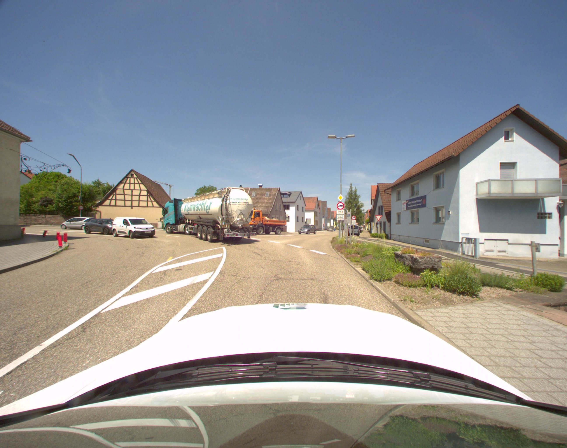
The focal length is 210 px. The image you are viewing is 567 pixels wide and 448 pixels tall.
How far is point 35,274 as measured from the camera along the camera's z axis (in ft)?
21.0

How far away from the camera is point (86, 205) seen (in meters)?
30.3

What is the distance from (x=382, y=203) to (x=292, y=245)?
843 inches

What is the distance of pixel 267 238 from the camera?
63.1 ft

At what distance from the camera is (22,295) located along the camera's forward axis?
180 inches

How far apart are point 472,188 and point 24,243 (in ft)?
92.6

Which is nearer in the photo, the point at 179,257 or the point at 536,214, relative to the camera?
the point at 179,257

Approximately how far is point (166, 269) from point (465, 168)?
689 inches

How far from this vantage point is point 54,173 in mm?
51199

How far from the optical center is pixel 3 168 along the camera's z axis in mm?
13660

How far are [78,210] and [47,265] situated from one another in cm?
3019

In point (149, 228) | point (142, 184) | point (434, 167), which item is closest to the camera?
point (434, 167)

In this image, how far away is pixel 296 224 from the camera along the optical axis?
49980 millimetres

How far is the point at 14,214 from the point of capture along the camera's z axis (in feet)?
47.1

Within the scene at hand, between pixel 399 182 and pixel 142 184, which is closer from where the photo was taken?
pixel 399 182

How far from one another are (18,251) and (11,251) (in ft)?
0.70

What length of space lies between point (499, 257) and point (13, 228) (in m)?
31.1

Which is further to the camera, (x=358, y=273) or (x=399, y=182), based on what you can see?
(x=399, y=182)

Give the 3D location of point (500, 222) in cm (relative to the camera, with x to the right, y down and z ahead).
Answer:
(1342, -3, 1340)

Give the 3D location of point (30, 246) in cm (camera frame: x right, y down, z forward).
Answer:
(-1454, 132, 1202)

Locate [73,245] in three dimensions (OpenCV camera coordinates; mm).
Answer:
(-13604, 1428, 13499)

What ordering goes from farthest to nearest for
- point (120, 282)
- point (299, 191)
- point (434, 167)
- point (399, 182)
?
point (299, 191), point (399, 182), point (434, 167), point (120, 282)

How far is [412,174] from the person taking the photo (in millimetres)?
20221
